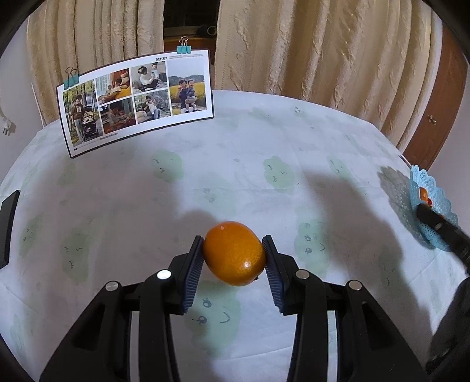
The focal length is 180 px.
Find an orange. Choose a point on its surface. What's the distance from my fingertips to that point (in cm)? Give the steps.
Where the fingertips would meet: at (232, 240), depth ≈ 13.1 cm
Orange: at (234, 255), depth ≈ 9.7 cm
Ahead = object depth − fingertip depth = 9.7 − 13.1 = -3.4 cm
Right of the fingertips ≈ 0.1 cm
Down from the fingertips ≈ 0.0 cm
Total distance = √(ahead² + right² + down²) = √((-3.4)² + 0.1² + 0.0²) = 3.4 cm
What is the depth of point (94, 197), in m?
0.182
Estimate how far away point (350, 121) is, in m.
0.435
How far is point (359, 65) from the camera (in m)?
0.516
